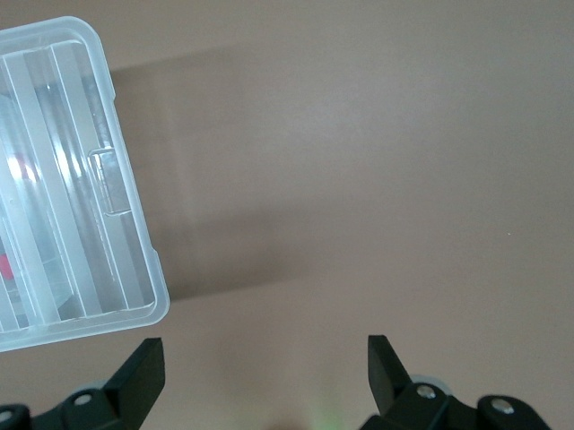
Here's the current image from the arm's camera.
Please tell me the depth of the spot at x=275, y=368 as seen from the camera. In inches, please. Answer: 26.3 in
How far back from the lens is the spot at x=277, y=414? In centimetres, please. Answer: 68.4 cm
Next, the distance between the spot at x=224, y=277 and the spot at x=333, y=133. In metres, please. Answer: 0.323 m
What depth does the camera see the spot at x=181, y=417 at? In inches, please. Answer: 27.1 in
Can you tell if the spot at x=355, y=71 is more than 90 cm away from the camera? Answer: No
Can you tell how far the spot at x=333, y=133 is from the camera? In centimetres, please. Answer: 59.3 cm
